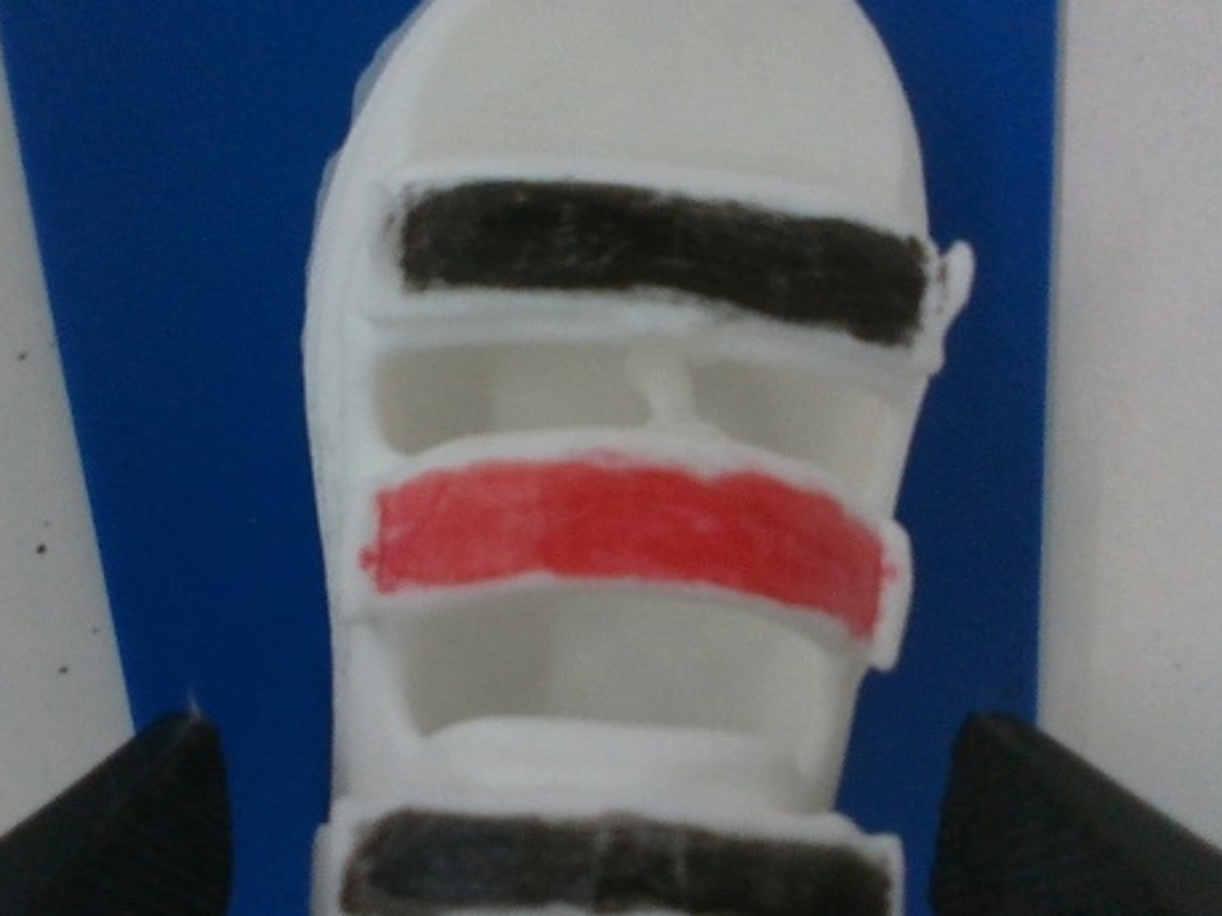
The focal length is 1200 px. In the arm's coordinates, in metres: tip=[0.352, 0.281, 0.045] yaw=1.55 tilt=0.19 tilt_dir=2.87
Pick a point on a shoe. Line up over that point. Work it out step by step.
Shoe: pixel (632, 533)
Going straight down, the gripper lands at: (575, 736)
Offset right in the picture ≈ -0.001 m
Offset up in the picture ≈ 0.033 m
Picture right, in the arm's axes = (cos(yaw), sin(yaw)) = (cos(1.55), sin(1.55)) = (0.021, 1.000)
Picture up, in the arm's axes = (-sin(yaw), cos(yaw)) = (-1.000, 0.021)
Move = offset right × picture right + offset up × picture up = -0.001 × (0.021, 1.000) + 0.033 × (-1.000, 0.021) = (-0.033, 0.000) m
Target = tip + move = (0.352, 0.281) + (-0.033, 0.000) = (0.319, 0.281) m
Distance to move = √((-0.033)² + 0.000²) = 0.033 m
Lined up to begin with (within 0.02 m)? 0.033 ≥ 0.02, so no
